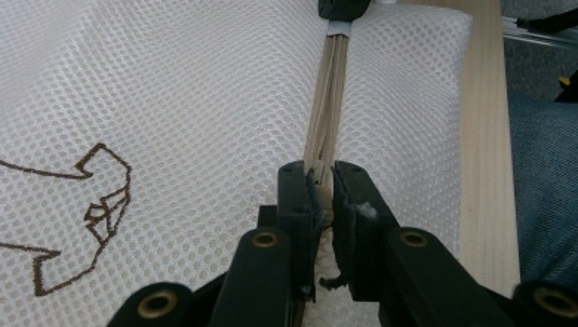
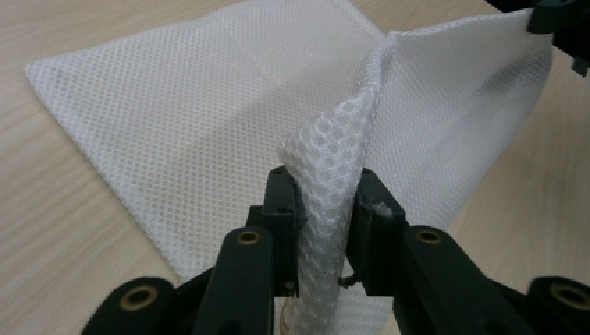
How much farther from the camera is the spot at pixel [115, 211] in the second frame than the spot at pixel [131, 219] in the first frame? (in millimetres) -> 28
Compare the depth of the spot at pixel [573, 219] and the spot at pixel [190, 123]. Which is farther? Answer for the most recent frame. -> spot at pixel [573, 219]
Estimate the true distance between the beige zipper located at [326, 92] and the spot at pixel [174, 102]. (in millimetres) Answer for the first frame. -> 77
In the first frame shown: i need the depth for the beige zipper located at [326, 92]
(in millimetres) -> 161
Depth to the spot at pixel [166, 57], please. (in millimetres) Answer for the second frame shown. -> 228
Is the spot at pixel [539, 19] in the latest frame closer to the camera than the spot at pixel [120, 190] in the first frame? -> No
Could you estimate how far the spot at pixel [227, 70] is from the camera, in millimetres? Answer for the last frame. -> 240
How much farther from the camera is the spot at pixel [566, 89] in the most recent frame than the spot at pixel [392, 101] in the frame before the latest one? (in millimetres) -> 227
